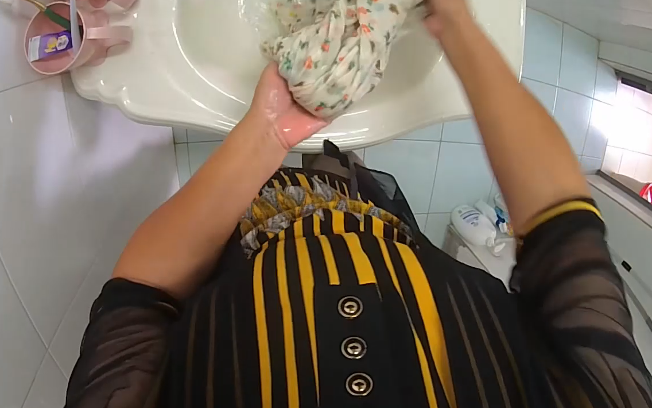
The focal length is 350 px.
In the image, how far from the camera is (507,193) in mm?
318

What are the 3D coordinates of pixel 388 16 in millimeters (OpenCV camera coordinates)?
(68, -192, 322)

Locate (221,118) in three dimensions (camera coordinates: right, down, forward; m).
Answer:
(-0.152, -0.128, 0.497)

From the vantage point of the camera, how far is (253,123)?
13.15 inches

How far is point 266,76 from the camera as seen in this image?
329 mm

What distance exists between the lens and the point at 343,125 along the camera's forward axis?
514 millimetres

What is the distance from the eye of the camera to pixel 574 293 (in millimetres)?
195

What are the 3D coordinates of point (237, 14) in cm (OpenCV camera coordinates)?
(-13.3, -30.9, 49.8)

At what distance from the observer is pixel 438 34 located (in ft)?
1.152

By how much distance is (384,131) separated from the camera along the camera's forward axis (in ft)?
1.735

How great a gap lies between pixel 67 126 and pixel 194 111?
0.690ft

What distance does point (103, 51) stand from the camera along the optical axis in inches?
15.44

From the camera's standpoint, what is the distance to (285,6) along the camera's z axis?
0.516 metres

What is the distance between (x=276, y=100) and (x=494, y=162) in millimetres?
227
